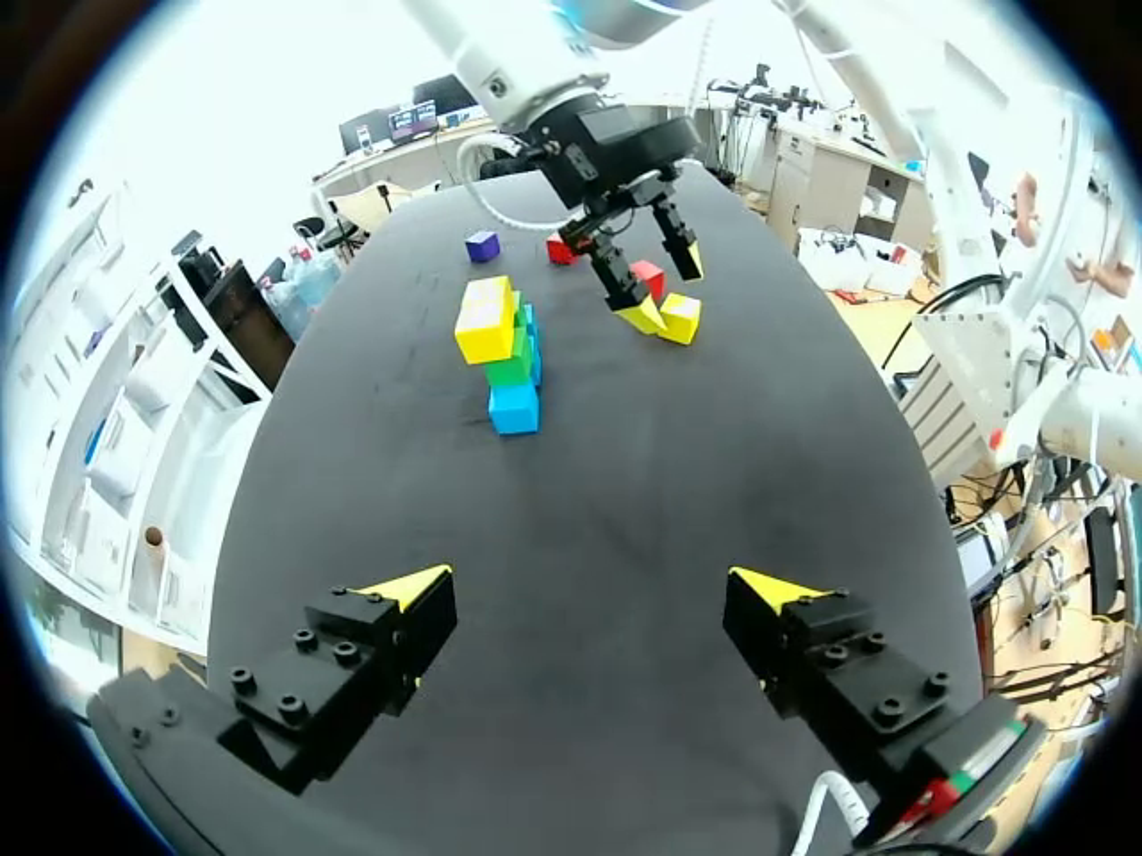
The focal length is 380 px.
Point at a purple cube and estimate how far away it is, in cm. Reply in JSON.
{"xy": [482, 245], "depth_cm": 41.4}
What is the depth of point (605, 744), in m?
0.162
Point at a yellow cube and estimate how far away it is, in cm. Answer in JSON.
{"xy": [680, 311], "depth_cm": 30.4}
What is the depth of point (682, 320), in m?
0.303
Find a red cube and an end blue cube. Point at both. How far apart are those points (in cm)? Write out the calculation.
Red cube: pixel (648, 271), depth ≈ 34.2 cm
End blue cube: pixel (513, 405), depth ≈ 26.1 cm
Difference in the image plane ≈ 18.0 cm
Depth difference = 34.2 - 26.1 = 8.1 cm
Straight-line distance = sqrt(difference in the image plane^2 + depth difference^2) = sqrt(18.0^2 + 8.1^2) = 19.7 cm
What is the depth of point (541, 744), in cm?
16.3
